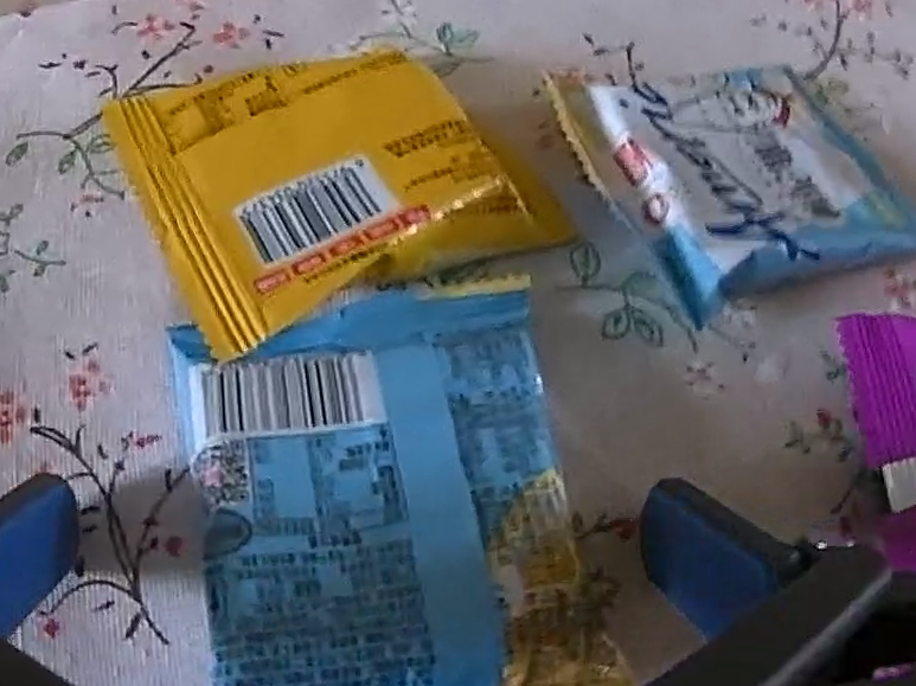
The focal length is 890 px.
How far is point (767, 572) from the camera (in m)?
0.10
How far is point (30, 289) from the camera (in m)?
0.18
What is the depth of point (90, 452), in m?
0.16
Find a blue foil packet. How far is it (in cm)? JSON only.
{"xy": [395, 565], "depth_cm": 12.7}
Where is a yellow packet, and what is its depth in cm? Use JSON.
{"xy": [276, 180], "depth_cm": 17.2}
